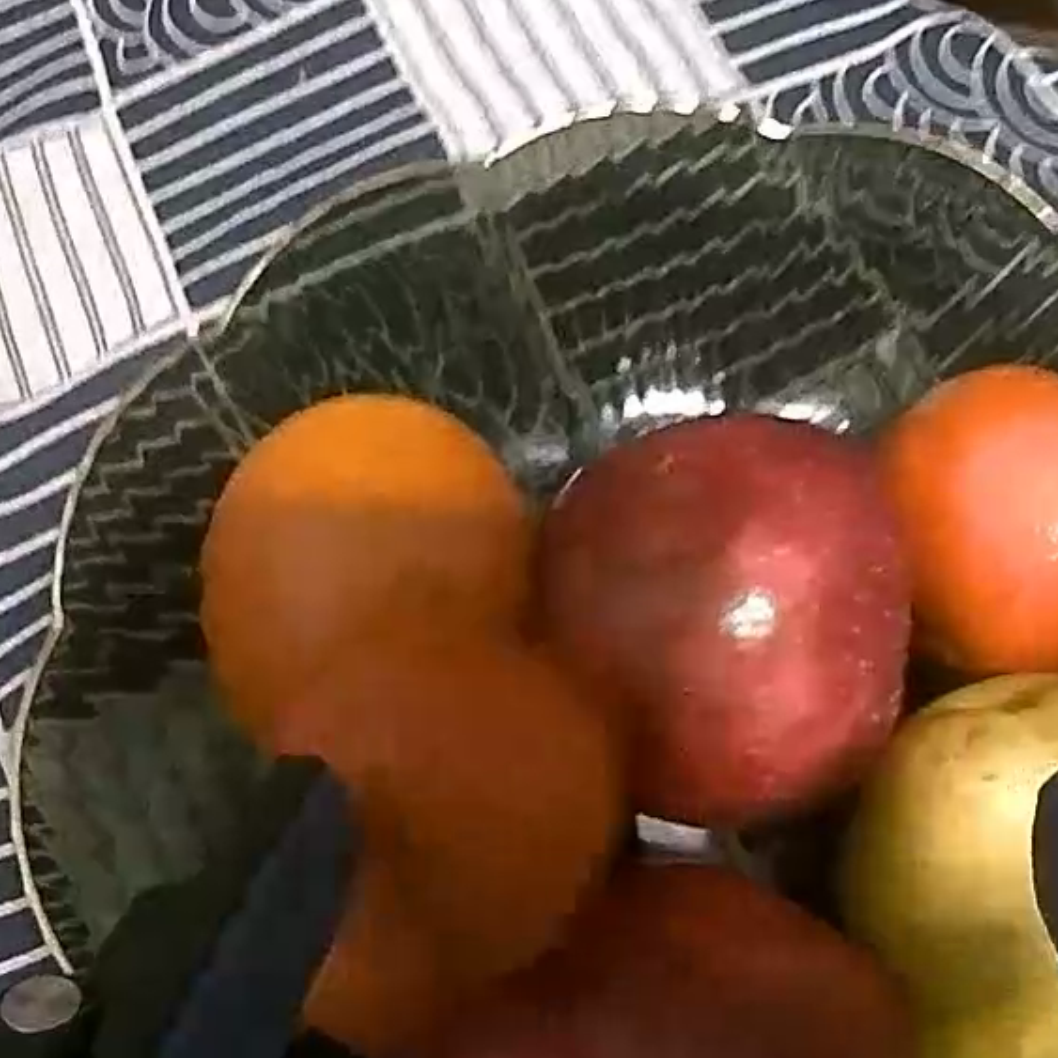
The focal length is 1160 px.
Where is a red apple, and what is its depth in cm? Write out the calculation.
Position in the image: (720, 568)
Endpoints: (664, 427), (806, 809)
Apparent size = √((806 - 664)² + (809 - 427)²) = 408 px
True size ≈ 6.4 cm
Distance from the camera = focal length × true size / apparent size = 1160 × 6.4 / 408 = 18.2 cm
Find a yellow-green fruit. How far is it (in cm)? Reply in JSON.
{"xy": [940, 901], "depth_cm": 16.1}
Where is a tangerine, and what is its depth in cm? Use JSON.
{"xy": [367, 517], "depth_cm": 16.9}
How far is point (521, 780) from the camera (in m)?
0.14
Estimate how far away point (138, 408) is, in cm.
20.6
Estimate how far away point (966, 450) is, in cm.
19.3
